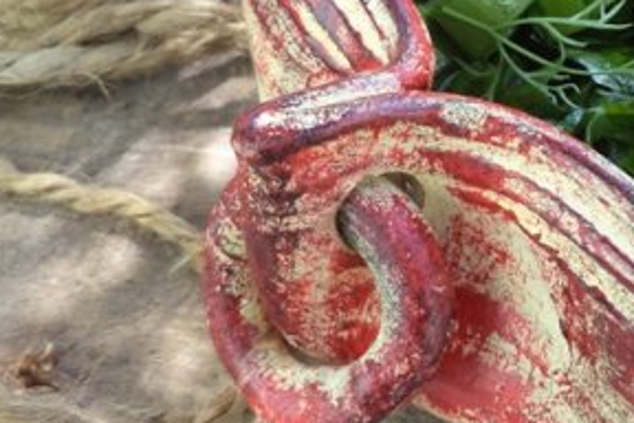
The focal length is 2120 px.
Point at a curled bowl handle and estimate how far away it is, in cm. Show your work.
Pixel: (384, 289)
Opposite edges: (230, 371), (441, 254)
Size in the image = √((441 - 230)² + (371 - 254)²) = 241 px
Real size ≈ 3.6 cm
Distance from the camera = focal length · real size / size in the image = 2120 · 3.6 / 241 = 31.7 cm
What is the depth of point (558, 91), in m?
0.36
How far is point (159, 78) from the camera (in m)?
0.47
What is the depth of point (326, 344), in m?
0.34
